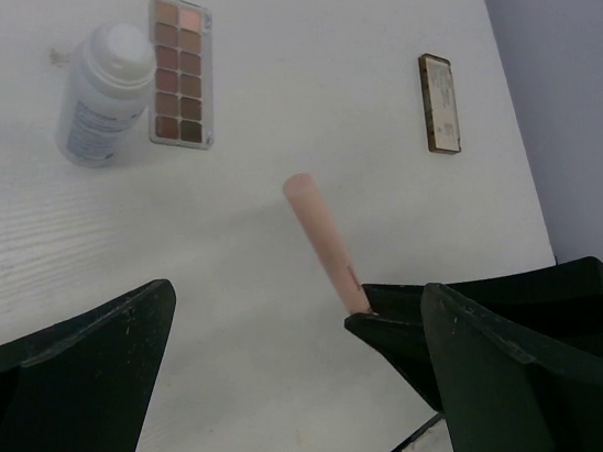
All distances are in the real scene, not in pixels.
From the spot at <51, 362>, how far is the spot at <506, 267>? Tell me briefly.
Roughly 62.4cm in a straight line.
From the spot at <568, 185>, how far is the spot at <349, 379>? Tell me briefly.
Roughly 51.8cm in a straight line.
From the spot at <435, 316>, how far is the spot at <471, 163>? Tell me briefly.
Roughly 50.9cm in a straight line.
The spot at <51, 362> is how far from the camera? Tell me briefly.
The camera is 8.1cm from the spot at <51, 362>.
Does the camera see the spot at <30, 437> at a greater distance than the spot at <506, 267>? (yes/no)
no
